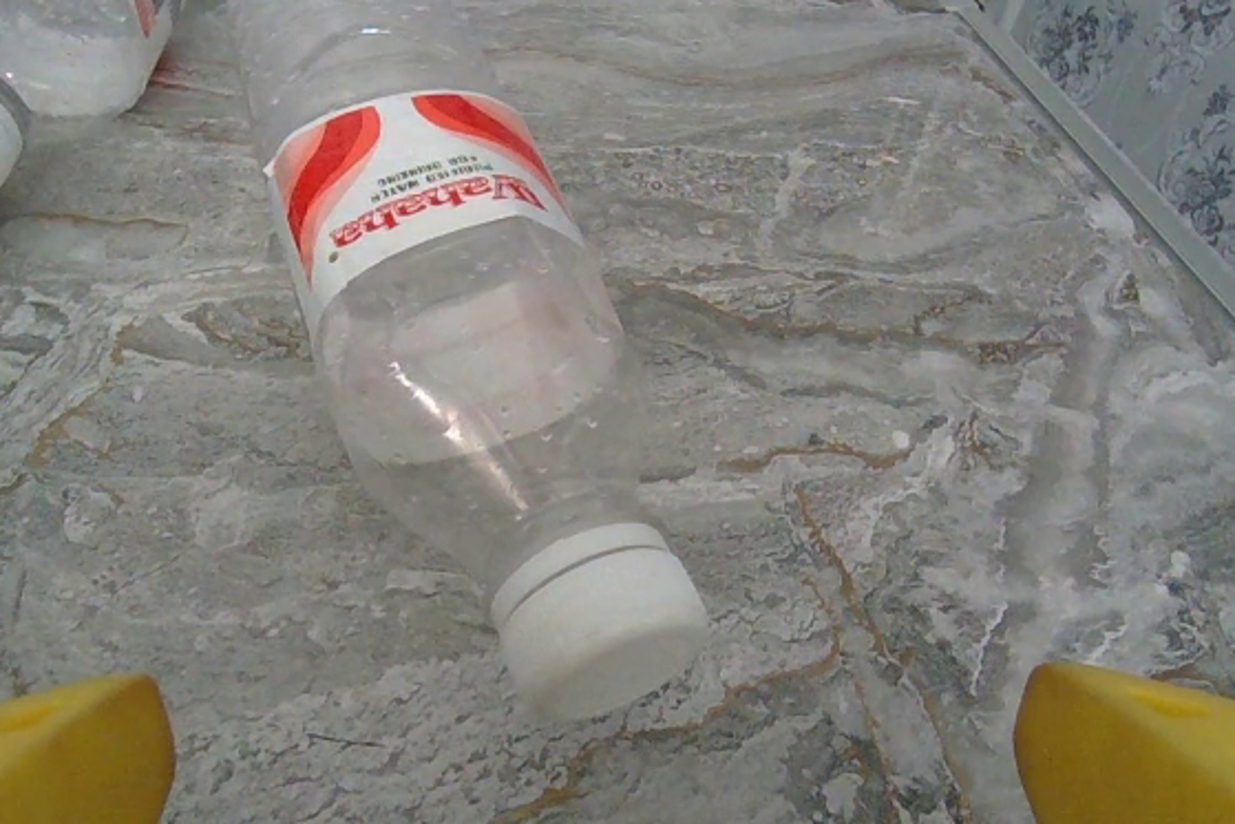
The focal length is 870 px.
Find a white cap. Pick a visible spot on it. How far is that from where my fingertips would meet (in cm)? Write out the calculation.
Where the fingertips would meet: at (596, 714), depth ≈ 9.3 cm
White cap: at (599, 617), depth ≈ 12.7 cm
Ahead = object depth − fingertip depth = 12.7 − 9.3 = 3.4 cm
Right of the fingertips ≈ 0.1 cm
Down from the fingertips ≈ -0.2 cm
Total distance = √(ahead² + right² + down²) = √(3.4² + 0.1² + (-0.2)²) = 3.4 cm
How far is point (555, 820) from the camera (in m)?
0.149
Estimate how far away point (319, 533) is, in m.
0.184
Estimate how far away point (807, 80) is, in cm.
31.3
